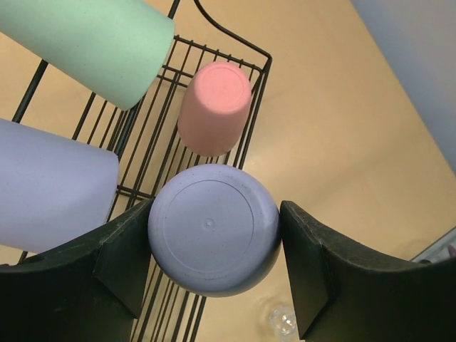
To fit around the smaller pink cup, the fingers should spread 66 mm.
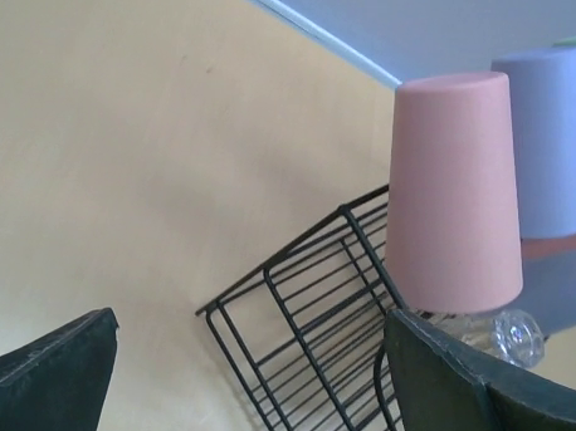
To fit around the large pink cup at pixel (x=452, y=224), the fingers should spread 67 mm.
